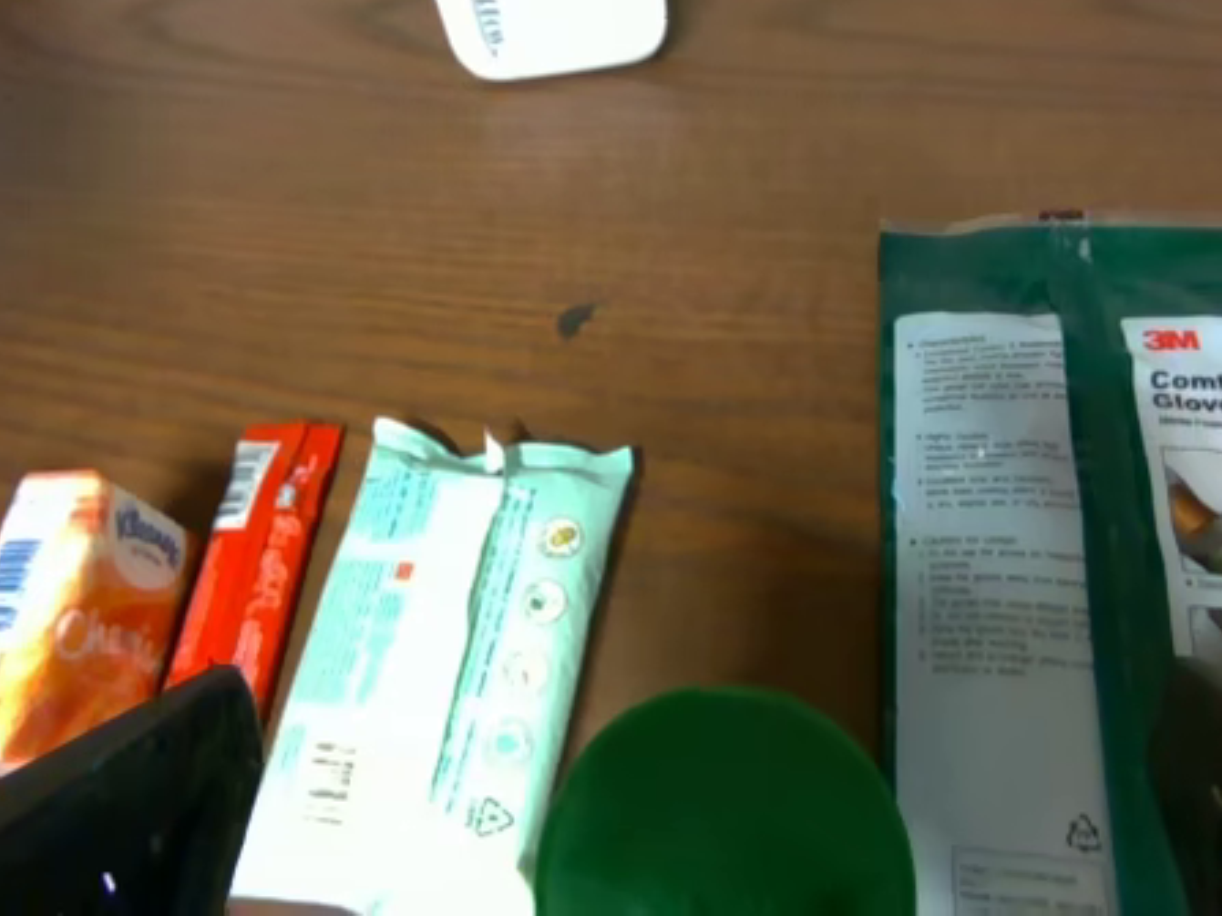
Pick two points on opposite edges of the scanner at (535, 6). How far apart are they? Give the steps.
True size ≈ 8.9 cm
Edge pixels: (438, 6), (668, 6)
Size in pixels = 668 − 438 = 230 px
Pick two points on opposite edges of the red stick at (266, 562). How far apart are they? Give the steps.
True size ≈ 3.0 cm
Edge pixels: (207, 547), (305, 573)
Size in pixels = √((305 − 207)² + (573 − 547)²) = 101 px
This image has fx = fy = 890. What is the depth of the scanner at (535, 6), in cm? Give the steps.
Distance = focal length × true size / size in pixels = 890 × 8.9 / 230 = 34.4 cm
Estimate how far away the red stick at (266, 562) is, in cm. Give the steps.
Distance = focal length × true size / size in pixels = 890 × 3.0 / 101 = 26.4 cm
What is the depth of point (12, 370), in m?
0.322
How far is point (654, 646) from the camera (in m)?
0.253
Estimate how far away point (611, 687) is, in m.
0.248
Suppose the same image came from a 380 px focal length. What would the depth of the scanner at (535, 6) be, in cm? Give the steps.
Distance = focal length × true size / size in pixels = 380 × 8.9 / 230 = 14.7 cm
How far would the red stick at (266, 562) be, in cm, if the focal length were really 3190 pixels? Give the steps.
Distance = focal length × true size / size in pixels = 3190 × 3.0 / 101 = 94.8 cm
